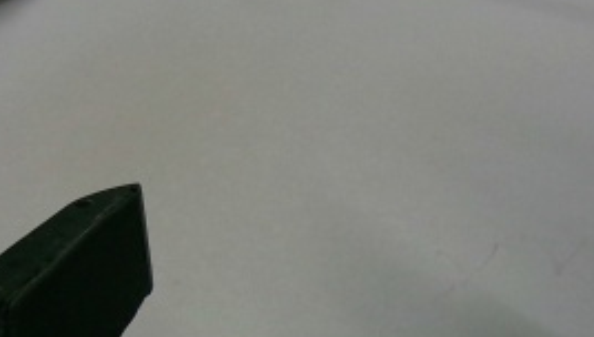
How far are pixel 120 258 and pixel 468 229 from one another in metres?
0.111

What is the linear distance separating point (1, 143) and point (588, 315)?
0.276 metres

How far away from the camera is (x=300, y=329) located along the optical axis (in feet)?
0.487

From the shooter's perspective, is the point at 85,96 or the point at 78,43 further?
the point at 78,43

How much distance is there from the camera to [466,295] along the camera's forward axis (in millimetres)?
139

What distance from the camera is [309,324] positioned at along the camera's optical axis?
5.84 inches

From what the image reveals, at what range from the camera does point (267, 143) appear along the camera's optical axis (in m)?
0.206

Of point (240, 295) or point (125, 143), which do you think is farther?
point (125, 143)

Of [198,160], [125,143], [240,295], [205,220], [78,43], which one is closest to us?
[240,295]

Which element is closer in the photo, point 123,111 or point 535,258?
point 535,258

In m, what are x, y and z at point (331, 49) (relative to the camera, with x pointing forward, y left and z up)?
(0.237, -0.017, 0.058)

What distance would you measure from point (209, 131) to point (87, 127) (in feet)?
0.233

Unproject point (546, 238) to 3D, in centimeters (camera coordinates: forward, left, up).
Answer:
(14.4, -7.8, -2.2)

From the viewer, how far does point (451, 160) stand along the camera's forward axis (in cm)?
17.3

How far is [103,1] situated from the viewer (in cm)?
34.5

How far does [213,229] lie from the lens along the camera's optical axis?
18.4 centimetres

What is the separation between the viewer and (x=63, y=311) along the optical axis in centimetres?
6.9

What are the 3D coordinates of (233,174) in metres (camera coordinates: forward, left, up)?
(0.200, 0.025, -0.002)

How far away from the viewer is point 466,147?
0.573 feet

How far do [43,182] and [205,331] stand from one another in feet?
0.402

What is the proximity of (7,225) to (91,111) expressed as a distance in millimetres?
70

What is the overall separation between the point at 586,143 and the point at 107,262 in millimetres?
157

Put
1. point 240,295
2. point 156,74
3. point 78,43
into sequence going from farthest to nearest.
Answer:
1. point 78,43
2. point 156,74
3. point 240,295
